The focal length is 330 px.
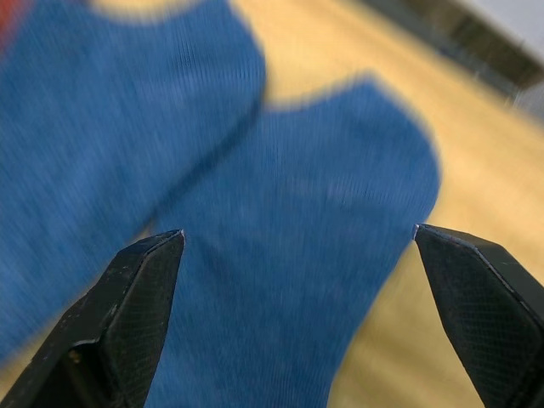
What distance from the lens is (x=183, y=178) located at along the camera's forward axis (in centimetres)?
12.2

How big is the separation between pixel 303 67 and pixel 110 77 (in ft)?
0.263

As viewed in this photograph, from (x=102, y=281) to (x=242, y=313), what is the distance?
0.053 m

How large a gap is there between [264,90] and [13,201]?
3.93 inches

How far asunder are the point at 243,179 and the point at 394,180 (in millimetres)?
58

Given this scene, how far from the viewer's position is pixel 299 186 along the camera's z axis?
0.126 m

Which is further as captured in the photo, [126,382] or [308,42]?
[308,42]

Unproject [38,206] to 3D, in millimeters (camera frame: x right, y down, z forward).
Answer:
(-78, 1, 108)

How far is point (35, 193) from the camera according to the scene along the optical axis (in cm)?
10.8

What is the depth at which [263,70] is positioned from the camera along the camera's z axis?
140 millimetres

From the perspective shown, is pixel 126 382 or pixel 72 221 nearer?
pixel 126 382

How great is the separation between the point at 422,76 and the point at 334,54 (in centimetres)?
4.1

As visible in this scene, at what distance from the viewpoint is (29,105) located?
116 millimetres

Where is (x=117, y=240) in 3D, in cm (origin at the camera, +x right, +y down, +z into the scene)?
(-5.4, 1.2, 11.2)

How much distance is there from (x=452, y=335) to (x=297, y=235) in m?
0.056

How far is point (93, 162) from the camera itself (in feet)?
0.379

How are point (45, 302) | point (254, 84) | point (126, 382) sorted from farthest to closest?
point (254, 84), point (45, 302), point (126, 382)

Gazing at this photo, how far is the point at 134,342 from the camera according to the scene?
0.066 metres

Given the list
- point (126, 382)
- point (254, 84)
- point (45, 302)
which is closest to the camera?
point (126, 382)

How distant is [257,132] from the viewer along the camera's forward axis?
0.134m

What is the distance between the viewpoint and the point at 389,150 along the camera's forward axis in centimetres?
13.5

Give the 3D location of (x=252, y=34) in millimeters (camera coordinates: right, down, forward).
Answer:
(-10, -74, 144)

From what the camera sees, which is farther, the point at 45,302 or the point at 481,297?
the point at 45,302
